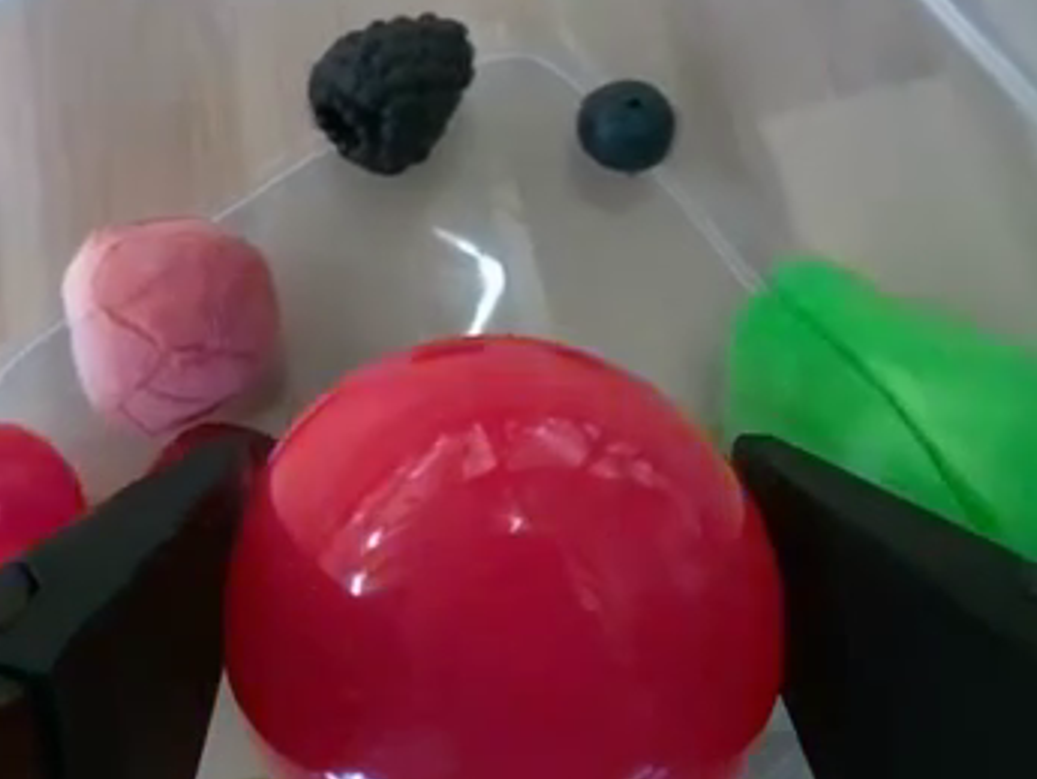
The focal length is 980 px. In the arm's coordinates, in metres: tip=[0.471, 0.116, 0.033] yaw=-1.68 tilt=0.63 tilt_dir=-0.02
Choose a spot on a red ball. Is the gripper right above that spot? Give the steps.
Red ball: pixel (500, 597)
Where the gripper would land: (509, 489)
Offset right in the image: about -0.002 m
Offset up in the image: about -0.012 m
Image right, in the arm's axes = (cos(yaw), sin(yaw)) = (cos(-1.68), sin(-1.68)) = (-0.109, -0.994)
Image up, in the arm's axes = (-sin(yaw), cos(yaw)) = (0.994, -0.109)
Move = offset right * image right + offset up * image up = -0.002 * (-0.109, -0.994) + (-0.012) * (0.994, -0.109) = (-0.012, 0.003) m
Target = tip + move = (0.471, 0.116) + (-0.012, 0.003) = (0.459, 0.119) m
Distance to move = sqrt((-0.012)^2 + 0.003^2) = 0.012 m
Lined up (within 0.02 m)? 0.012 < 0.02, so yes
